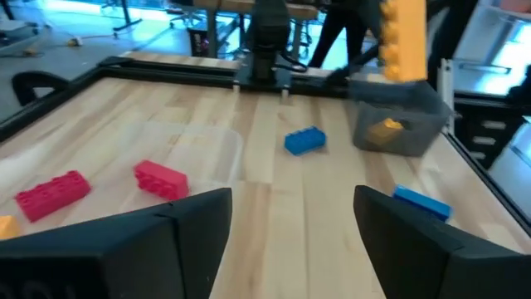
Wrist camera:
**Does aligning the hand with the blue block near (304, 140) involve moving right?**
Yes

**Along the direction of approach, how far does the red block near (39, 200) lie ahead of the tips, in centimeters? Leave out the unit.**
16.0

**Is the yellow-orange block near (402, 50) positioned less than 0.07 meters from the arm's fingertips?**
No

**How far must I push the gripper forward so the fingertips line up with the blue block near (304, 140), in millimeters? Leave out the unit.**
313

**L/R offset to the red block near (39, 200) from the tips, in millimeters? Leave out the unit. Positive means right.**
-264

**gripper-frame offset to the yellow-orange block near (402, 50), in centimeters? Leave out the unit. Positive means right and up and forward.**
[9.0, 5.9, 11.7]

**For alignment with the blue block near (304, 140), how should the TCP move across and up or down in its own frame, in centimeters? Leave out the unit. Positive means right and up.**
[4.7, -7.4]

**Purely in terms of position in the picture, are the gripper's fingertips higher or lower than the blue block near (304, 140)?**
Lower

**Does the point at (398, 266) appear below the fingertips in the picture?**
Yes

